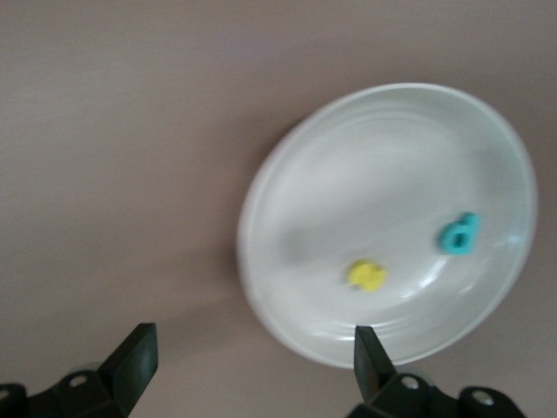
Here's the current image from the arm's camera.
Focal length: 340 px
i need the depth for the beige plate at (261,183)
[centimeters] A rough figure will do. 20 cm
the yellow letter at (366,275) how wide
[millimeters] 28 mm
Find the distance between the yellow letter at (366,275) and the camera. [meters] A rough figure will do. 0.25 m
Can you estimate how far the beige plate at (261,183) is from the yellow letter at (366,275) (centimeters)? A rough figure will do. 11 cm
